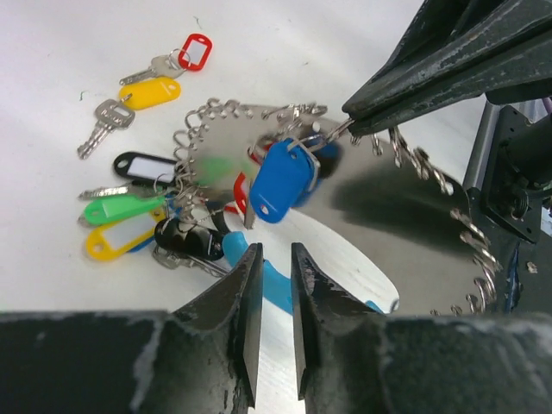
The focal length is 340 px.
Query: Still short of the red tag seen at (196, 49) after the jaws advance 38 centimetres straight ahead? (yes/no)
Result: no
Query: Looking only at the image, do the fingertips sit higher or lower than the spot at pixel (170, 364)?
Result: In the image, the fingertips appear higher than the spot at pixel (170, 364).
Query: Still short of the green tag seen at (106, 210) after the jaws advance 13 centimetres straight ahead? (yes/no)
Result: no
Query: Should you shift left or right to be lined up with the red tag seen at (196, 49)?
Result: Left, judging by the image.
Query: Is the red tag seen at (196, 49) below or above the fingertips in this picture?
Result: The red tag seen at (196, 49) appears above the fingertips in the picture.
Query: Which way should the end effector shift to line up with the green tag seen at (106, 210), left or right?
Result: Left, that's it.
